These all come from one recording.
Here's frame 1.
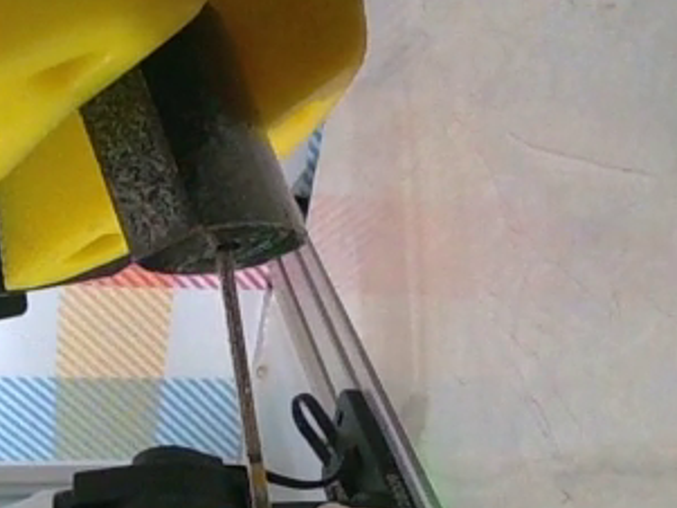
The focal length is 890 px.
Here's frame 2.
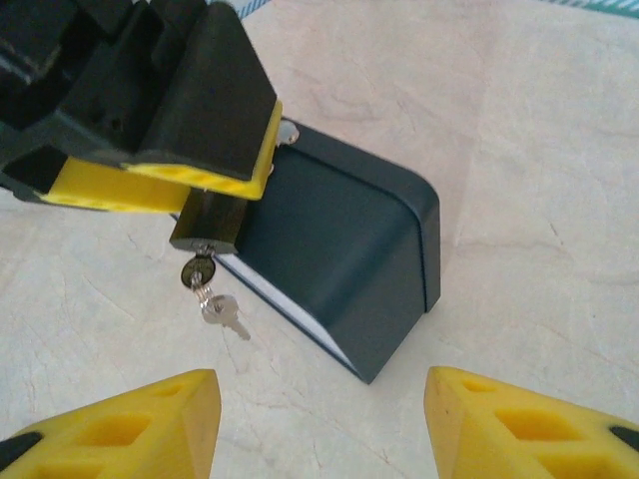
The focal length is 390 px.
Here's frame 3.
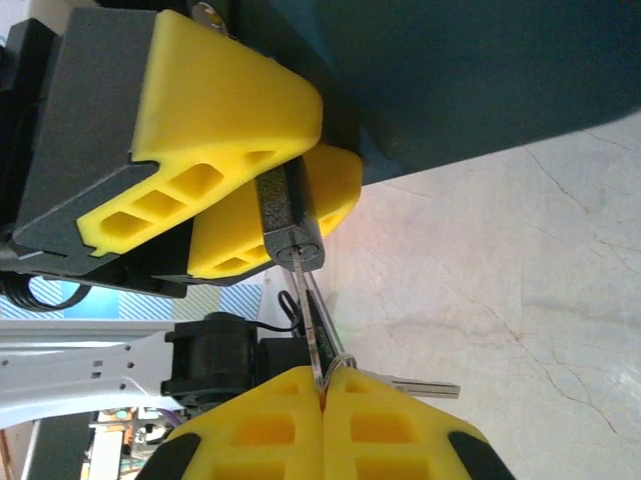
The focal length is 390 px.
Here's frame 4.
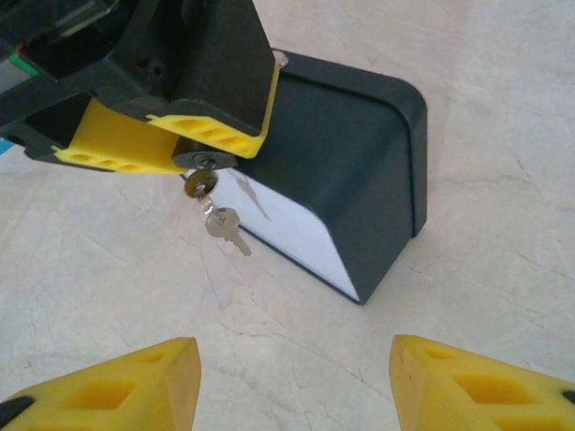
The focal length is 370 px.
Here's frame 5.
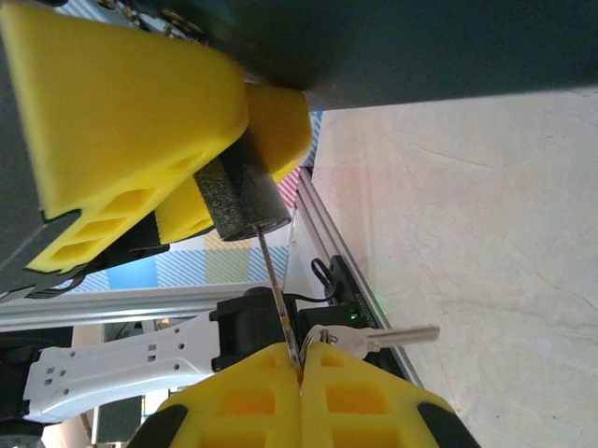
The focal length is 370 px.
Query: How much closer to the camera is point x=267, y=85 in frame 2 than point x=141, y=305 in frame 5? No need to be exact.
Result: 551 mm
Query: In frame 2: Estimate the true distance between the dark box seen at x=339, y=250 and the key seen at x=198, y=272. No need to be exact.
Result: ~61 mm
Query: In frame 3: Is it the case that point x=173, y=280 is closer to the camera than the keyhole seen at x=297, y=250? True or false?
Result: False
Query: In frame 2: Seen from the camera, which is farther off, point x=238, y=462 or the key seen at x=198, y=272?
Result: Point x=238, y=462
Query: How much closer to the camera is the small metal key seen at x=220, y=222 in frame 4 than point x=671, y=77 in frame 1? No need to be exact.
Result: 87 mm
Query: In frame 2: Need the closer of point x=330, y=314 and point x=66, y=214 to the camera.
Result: Point x=330, y=314
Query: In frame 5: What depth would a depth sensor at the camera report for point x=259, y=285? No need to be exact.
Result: ~734 mm
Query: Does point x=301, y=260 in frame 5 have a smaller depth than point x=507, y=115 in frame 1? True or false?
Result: False
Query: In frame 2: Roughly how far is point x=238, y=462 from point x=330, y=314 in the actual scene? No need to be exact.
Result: ~153 mm
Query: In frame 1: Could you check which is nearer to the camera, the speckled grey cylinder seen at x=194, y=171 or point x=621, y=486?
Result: The speckled grey cylinder seen at x=194, y=171
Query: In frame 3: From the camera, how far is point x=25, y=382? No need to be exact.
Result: ~341 mm
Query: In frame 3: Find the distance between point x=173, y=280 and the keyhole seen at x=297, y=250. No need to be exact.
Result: ~62 mm
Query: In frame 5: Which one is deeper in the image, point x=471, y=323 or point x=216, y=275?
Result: Point x=216, y=275
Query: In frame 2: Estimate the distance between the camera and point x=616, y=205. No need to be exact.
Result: ~276 mm
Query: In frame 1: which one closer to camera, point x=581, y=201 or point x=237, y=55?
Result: Point x=237, y=55
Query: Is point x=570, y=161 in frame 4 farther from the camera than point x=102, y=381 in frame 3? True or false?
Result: False
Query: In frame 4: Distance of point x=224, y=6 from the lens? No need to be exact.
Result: ~116 mm
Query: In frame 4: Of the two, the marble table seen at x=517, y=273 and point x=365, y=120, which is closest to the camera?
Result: Point x=365, y=120
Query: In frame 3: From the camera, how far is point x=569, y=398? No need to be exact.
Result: ~161 mm
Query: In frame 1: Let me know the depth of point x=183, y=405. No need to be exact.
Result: ~736 mm
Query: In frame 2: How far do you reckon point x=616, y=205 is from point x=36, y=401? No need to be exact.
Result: ~460 mm
